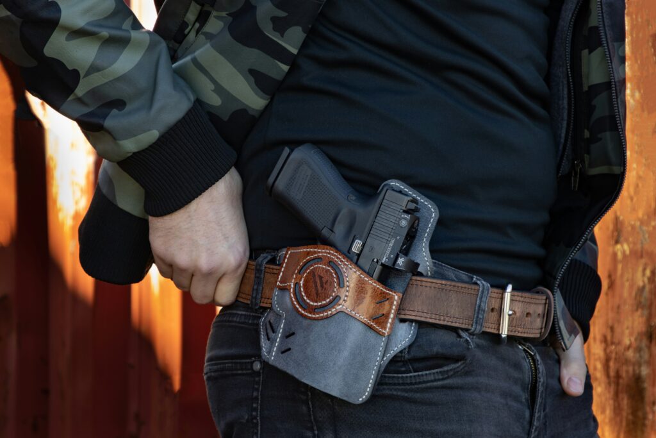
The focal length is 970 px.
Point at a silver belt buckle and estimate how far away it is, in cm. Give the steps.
Pixel: (506, 313)
Opposite edges: (502, 343), (508, 283)
Size in the image = √((508 - 502)² + (343 - 283)²) = 60 px
Physical size ≈ 5.8 cm
Distance from the camera = focal length · physical size / size in the image = 970 · 5.8 / 60 = 93.8 cm
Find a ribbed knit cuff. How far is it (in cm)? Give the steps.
Pixel: (180, 163)
Opposite edges: (144, 202), (216, 133)
Size in the image = √((216 - 144)² + (202 - 133)²) = 100 px
Physical size ≈ 9.6 cm
Distance from the camera = focal length · physical size / size in the image = 970 · 9.6 / 100 = 93.1 cm
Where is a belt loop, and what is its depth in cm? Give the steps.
Pixel: (480, 306)
Opposite edges: (476, 333), (484, 280)
Size in the image = √((484 - 476)² + (333 - 280)²) = 54 px
Physical size ≈ 5.1 cm
Distance from the camera = focal length · physical size / size in the image = 970 · 5.1 / 54 = 91.6 cm
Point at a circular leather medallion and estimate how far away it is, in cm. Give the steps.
Pixel: (317, 288)
Opposite edges: (311, 317), (323, 255)
Size in the image = √((323 - 311)² + (317 - 255)²) = 63 px
Physical size ≈ 5.9 cm
Distance from the camera = focal length · physical size / size in the image = 970 · 5.9 / 63 = 90.8 cm
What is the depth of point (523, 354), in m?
0.967
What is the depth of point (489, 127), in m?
0.948
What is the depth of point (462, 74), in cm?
94.9
